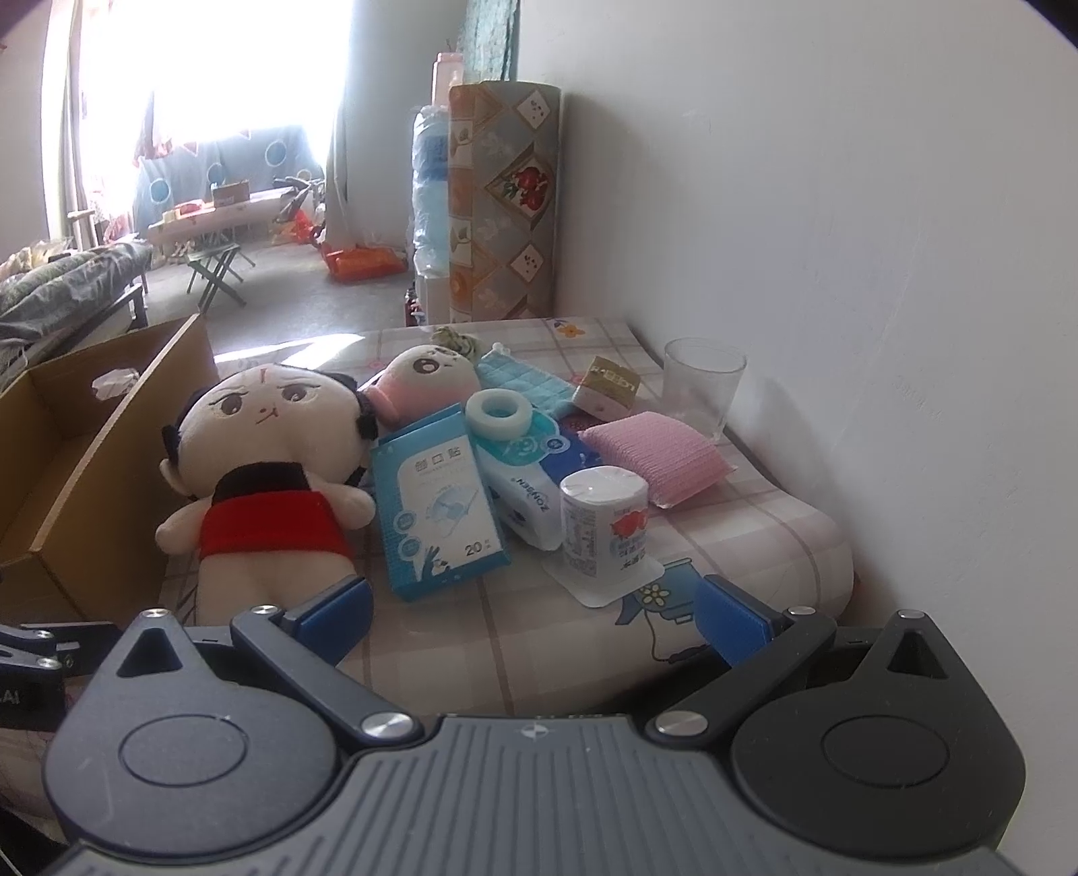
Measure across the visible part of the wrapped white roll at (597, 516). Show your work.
Real size ≈ 7.8 cm
Opposite edges: (589, 468), (613, 601)
Apparent size = √((613 − 589)² + (601 − 468)²) = 135 px
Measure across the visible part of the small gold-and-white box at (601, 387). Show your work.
Real size ≈ 5.3 cm
Opposite edges: (582, 378), (634, 405)
Apparent size = √((634 − 582)² + (405 − 378)²) = 59 px
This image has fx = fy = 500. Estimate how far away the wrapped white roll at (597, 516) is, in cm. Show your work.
Depth = focal length × real size / apparent size = 500 × 7.8 / 135 = 28.9 cm
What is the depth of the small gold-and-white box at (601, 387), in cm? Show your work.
Depth = focal length × real size / apparent size = 500 × 5.3 / 59 = 44.9 cm
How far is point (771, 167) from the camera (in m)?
0.35
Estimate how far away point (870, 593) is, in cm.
30.9
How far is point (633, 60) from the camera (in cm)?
51.4
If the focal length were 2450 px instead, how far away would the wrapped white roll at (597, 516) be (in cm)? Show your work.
Depth = focal length × real size / apparent size = 2450 × 7.8 / 135 = 141.6 cm
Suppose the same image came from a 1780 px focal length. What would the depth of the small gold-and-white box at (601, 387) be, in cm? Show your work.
Depth = focal length × real size / apparent size = 1780 × 5.3 / 59 = 159.9 cm
